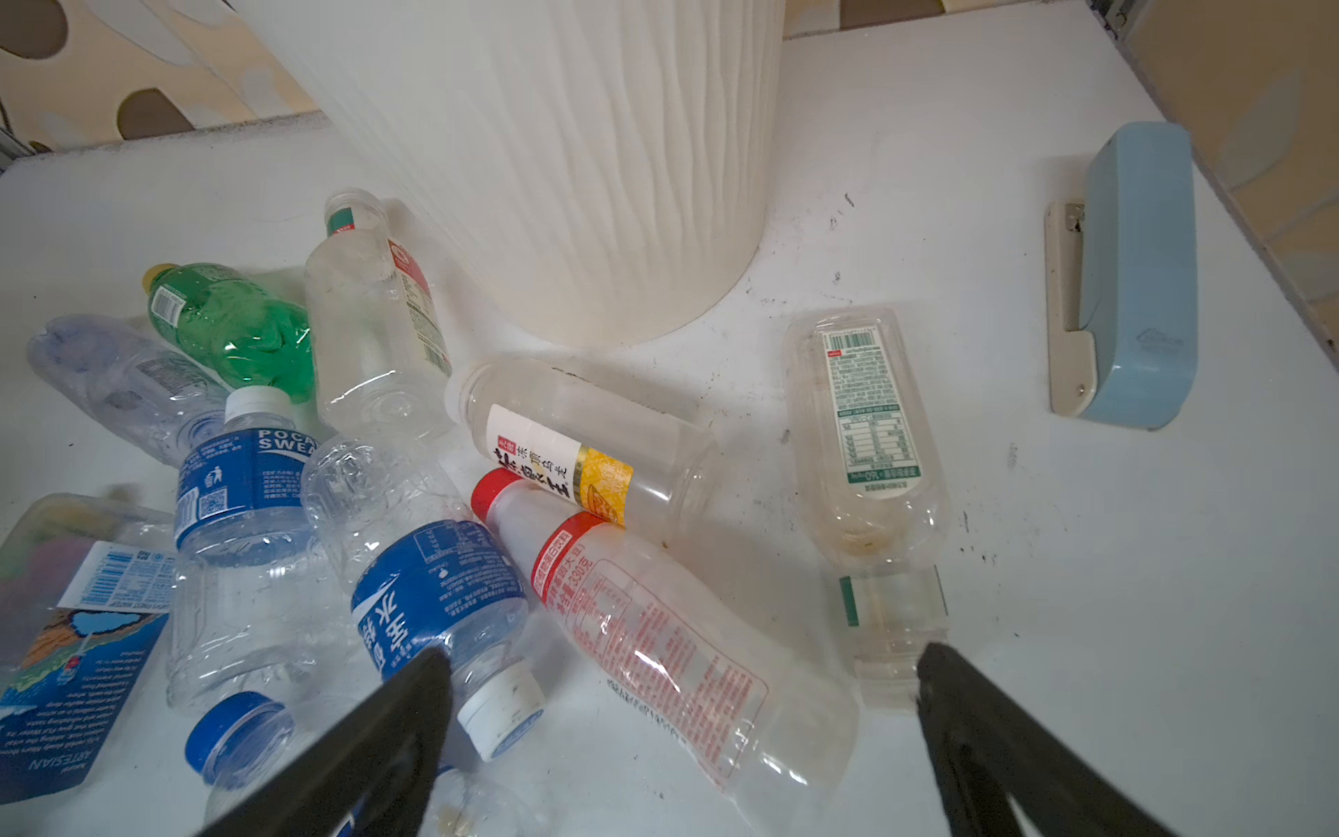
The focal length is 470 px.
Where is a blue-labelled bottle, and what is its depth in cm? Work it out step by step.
Location: (434, 585)
Opposite edges: (338, 436), (518, 739)
Size in the image = sqrt((518 - 338)^2 + (739 - 436)^2) = 352 px
Real size ≈ 16.2 cm
Distance from the camera = focal length * real size / size in the image = 470 * 16.2 / 352 = 21.6 cm
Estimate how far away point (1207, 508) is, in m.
0.226
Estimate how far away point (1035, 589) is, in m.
0.221
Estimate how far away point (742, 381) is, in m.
0.288
